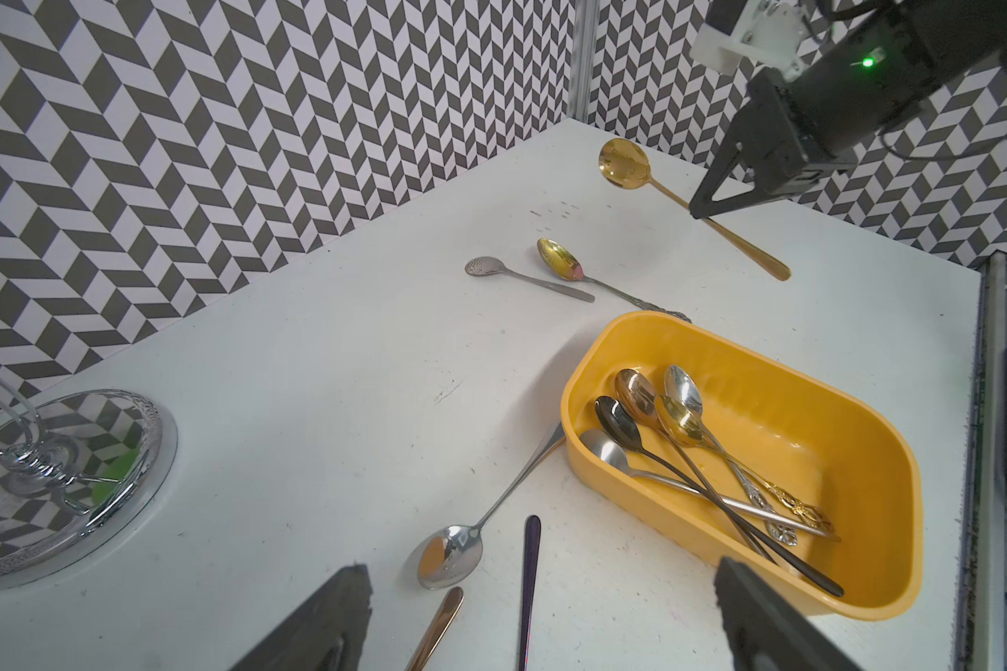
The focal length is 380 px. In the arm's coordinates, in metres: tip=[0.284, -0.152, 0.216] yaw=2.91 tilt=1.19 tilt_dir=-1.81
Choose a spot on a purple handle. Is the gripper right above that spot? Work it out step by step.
Purple handle: pixel (533, 519)
Where the gripper would land: (524, 663)
Gap right in the image ~ 0.009 m
Gap up in the image ~ 0.085 m
Image right, in the arm's axes = (cos(yaw), sin(yaw)) = (cos(2.91), sin(2.91)) = (-0.973, 0.230)
Image up, in the arm's axes = (-sin(yaw), cos(yaw)) = (-0.230, -0.973)
Move = gap right * image right + gap up * image up = 0.009 * (-0.973, 0.230) + 0.085 * (-0.230, -0.973) = (-0.028, -0.081) m
New position = tip + move = (0.284, -0.152) + (-0.028, -0.081) = (0.256, -0.233) m
Distance to move = sqrt((-0.028)**2 + (-0.081)**2) = 0.086 m
Lined up (within 0.02 m)? 0.086 >= 0.02, so no
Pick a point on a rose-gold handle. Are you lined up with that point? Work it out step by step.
Rose-gold handle: pixel (453, 598)
Where the gripper would land: (524, 663)
Gap right in the image ~ -0.049 m
Gap up in the image ~ 0.035 m
Image right, in the arm's axes = (cos(yaw), sin(yaw)) = (cos(2.91), sin(2.91)) = (-0.973, 0.230)
Image up, in the arm's axes = (-sin(yaw), cos(yaw)) = (-0.230, -0.973)
Move = gap right * image right + gap up * image up = -0.049 * (-0.973, 0.230) + 0.035 * (-0.230, -0.973) = (0.040, -0.045) m
New position = tip + move = (0.284, -0.152) + (0.040, -0.045) = (0.324, -0.197) m
Distance to move = sqrt(0.040**2 + (-0.045)**2) = 0.060 m
Lined up (within 0.02 m)? 0.060 >= 0.02, so no
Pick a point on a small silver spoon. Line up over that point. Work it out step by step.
Small silver spoon: pixel (680, 387)
Where the gripper would land: (524, 663)
Gap right in the image ~ 0.144 m
Gap up in the image ~ 0.187 m
Image right, in the arm's axes = (cos(yaw), sin(yaw)) = (cos(2.91), sin(2.91)) = (-0.973, 0.230)
Image up, in the arm's axes = (-sin(yaw), cos(yaw)) = (-0.230, -0.973)
Move = gap right * image right + gap up * image up = 0.144 * (-0.973, 0.230) + 0.187 * (-0.230, -0.973) = (-0.183, -0.149) m
New position = tip + move = (0.284, -0.152) + (-0.183, -0.149) = (0.101, -0.301) m
Distance to move = sqrt((-0.183)**2 + (-0.149)**2) = 0.236 m
Lined up already (within 0.02 m)? 0.236 >= 0.02, so no
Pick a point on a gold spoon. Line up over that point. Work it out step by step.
Gold spoon: pixel (622, 162)
Where the gripper would land: (524, 663)
Gap right in the image ~ 0.094 m
Gap up in the image ~ 0.339 m
Image right, in the arm's axes = (cos(yaw), sin(yaw)) = (cos(2.91), sin(2.91)) = (-0.973, 0.230)
Image up, in the arm's axes = (-sin(yaw), cos(yaw)) = (-0.230, -0.973)
Move = gap right * image right + gap up * image up = 0.094 * (-0.973, 0.230) + 0.339 * (-0.230, -0.973) = (-0.169, -0.308) m
New position = tip + move = (0.284, -0.152) + (-0.169, -0.308) = (0.115, -0.460) m
Distance to move = sqrt((-0.169)**2 + (-0.308)**2) = 0.351 m
Lined up already (within 0.02 m)? 0.351 >= 0.02, so no
